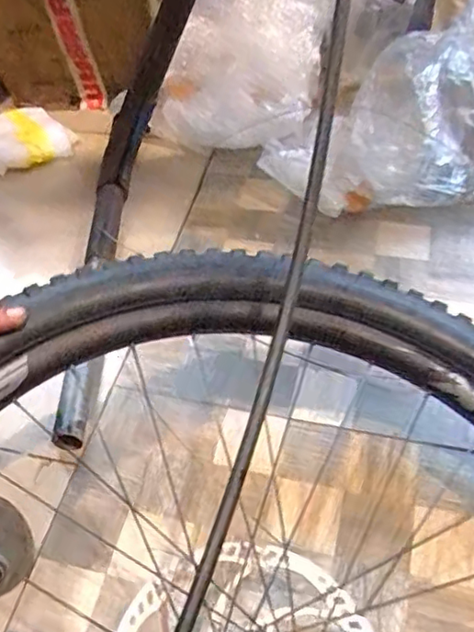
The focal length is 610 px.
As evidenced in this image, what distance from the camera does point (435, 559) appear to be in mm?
528

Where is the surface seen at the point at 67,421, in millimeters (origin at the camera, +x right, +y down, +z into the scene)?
(-174, 108, 610)

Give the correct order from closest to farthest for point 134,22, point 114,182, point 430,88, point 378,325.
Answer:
point 378,325 < point 430,88 < point 114,182 < point 134,22

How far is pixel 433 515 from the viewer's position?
0.566m

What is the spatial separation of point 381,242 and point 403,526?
0.378m

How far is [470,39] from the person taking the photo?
82.5 cm

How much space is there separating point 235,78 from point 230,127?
7.8 centimetres

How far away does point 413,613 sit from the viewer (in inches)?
19.83

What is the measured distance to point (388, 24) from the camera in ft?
3.105

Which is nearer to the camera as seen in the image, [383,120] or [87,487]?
[87,487]

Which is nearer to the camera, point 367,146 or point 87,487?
point 87,487

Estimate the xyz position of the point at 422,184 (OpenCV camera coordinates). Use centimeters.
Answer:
(23.7, -16.8, 81.3)

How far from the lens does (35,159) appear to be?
94.4 cm

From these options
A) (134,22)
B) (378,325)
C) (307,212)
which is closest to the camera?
(307,212)

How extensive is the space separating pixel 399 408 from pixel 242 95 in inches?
20.86

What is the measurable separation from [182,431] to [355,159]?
1.364ft

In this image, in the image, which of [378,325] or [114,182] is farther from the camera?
[114,182]

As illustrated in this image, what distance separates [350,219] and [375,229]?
35 millimetres

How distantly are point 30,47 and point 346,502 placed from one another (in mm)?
892

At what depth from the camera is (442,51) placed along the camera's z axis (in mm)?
808

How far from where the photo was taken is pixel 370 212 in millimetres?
823

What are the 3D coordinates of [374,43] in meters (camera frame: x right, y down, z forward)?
(0.205, -0.407, 0.960)

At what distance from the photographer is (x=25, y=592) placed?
526 millimetres
